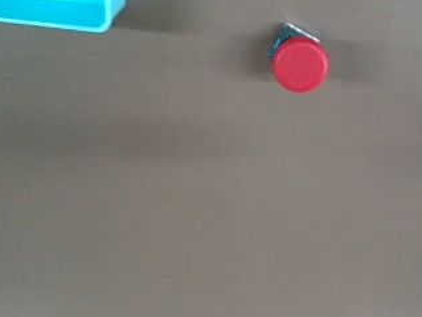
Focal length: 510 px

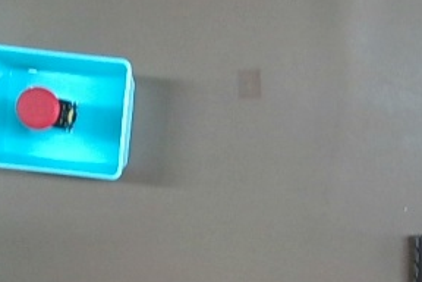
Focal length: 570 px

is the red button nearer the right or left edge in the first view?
Right
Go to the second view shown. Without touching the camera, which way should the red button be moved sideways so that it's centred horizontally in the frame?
Right
